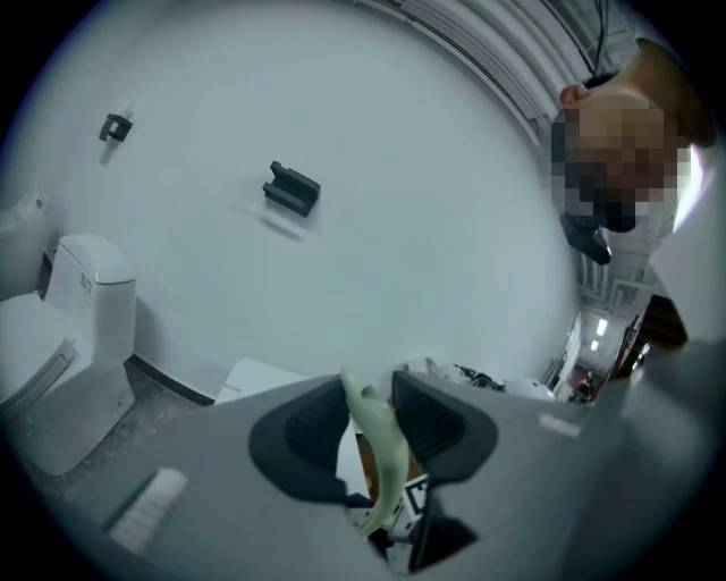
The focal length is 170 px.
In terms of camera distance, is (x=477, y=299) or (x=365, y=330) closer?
(x=365, y=330)

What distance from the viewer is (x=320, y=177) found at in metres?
0.539

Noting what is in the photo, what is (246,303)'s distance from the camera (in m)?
0.558

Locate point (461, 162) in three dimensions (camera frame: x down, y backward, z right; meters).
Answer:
(-0.639, -0.669, 0.469)

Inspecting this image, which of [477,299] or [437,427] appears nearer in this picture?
[437,427]

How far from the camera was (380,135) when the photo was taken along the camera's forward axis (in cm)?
55.2

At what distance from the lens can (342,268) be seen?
630 mm

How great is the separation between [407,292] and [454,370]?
19.72 inches

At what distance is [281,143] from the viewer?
0.469 metres

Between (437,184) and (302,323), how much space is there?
82.9 centimetres

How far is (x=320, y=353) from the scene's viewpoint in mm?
677

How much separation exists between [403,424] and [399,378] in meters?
0.034

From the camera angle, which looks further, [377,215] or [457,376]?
[457,376]

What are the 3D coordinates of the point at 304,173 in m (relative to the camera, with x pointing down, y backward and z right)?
(-0.422, -0.520, -0.224)

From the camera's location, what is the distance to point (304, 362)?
0.666 metres

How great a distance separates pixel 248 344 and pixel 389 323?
594 mm

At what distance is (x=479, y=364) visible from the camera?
1003mm
